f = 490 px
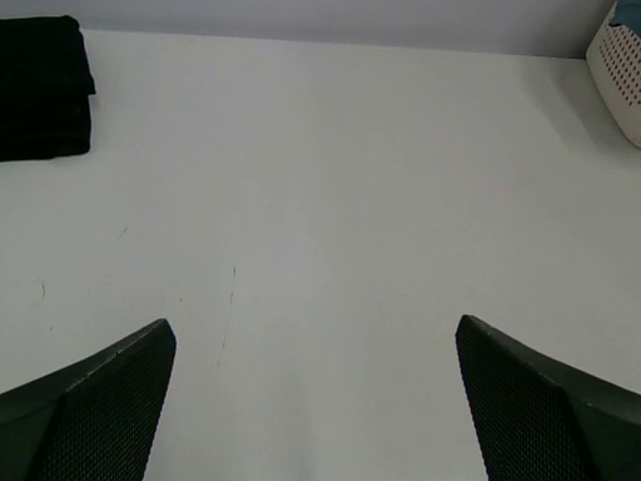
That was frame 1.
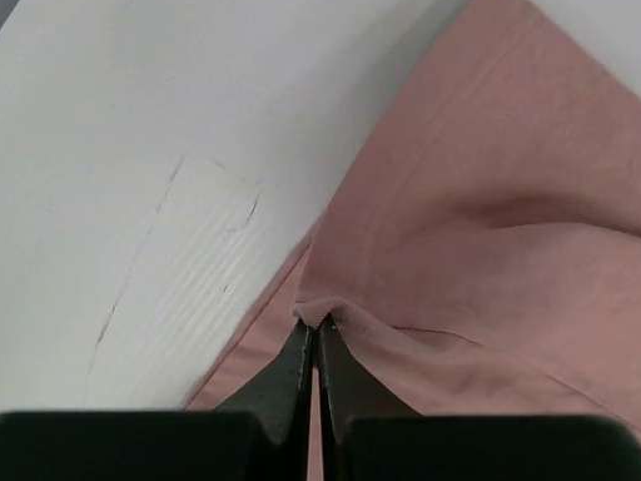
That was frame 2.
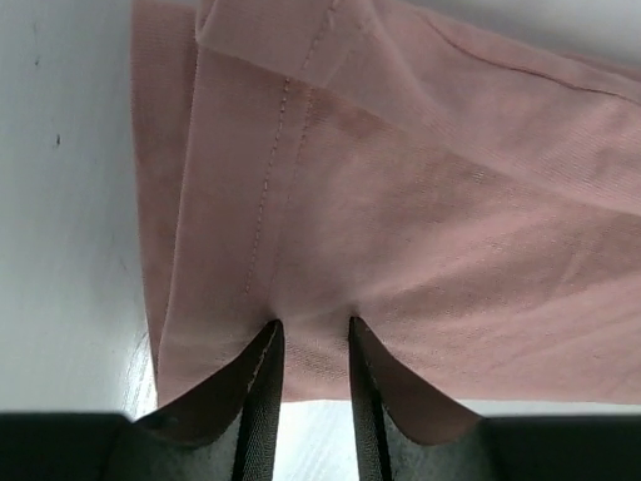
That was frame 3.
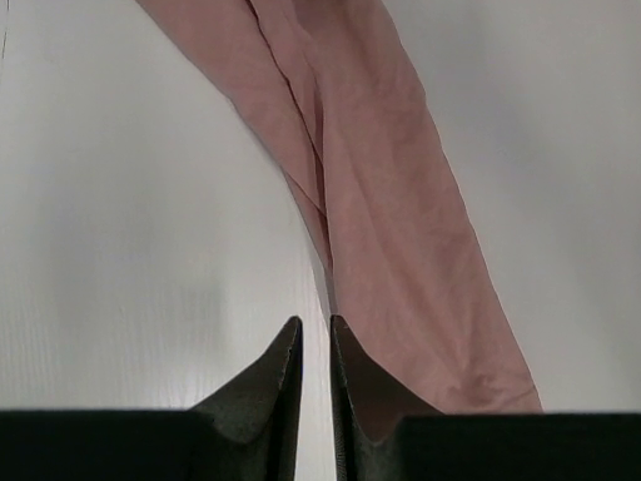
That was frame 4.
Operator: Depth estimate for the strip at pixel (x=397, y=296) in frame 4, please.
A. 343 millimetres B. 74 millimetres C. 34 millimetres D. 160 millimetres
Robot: A
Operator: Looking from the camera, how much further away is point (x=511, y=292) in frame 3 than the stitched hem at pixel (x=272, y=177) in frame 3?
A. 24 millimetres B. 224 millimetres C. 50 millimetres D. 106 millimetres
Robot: A
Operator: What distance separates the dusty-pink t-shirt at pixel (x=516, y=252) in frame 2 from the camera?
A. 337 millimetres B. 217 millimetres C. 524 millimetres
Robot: B
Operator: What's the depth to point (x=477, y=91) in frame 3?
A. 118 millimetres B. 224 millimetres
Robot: A
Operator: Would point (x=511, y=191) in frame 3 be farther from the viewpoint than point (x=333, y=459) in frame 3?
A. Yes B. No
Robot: B
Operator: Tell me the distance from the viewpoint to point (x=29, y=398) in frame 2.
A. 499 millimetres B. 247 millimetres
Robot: B
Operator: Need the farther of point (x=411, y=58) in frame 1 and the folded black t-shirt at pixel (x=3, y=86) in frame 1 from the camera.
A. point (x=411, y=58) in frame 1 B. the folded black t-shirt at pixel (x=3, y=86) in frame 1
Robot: A
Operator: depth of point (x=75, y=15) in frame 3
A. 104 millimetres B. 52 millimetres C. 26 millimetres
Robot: A
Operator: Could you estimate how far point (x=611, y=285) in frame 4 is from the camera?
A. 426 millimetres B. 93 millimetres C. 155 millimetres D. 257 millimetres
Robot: A
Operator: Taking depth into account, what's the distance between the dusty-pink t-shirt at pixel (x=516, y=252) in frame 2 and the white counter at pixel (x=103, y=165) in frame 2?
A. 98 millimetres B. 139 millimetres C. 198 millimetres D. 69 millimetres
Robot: C
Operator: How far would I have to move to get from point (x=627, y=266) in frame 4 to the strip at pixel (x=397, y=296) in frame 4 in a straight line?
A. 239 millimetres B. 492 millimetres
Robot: A
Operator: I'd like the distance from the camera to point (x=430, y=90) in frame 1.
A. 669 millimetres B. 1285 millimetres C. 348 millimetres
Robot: A
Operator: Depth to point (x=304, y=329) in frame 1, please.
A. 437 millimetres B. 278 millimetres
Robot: A
